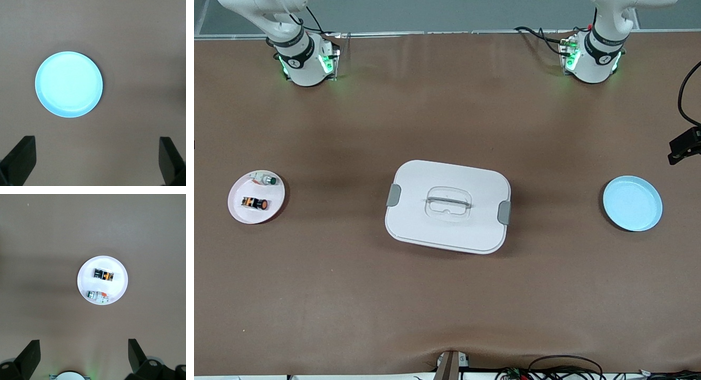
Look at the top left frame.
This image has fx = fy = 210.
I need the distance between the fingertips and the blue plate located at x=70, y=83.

The gap is 43.6 cm.

